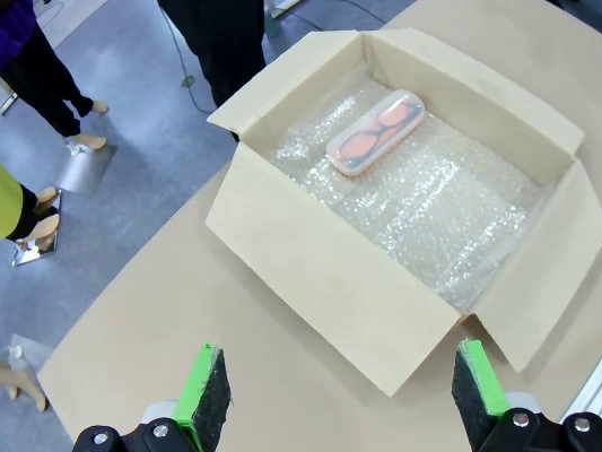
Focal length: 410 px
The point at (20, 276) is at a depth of 1.77 m.
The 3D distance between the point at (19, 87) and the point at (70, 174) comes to 0.62 m.
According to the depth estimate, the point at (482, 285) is 0.46 m from the camera.
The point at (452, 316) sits 0.38 m from the camera.
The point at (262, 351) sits 0.50 m from the camera.
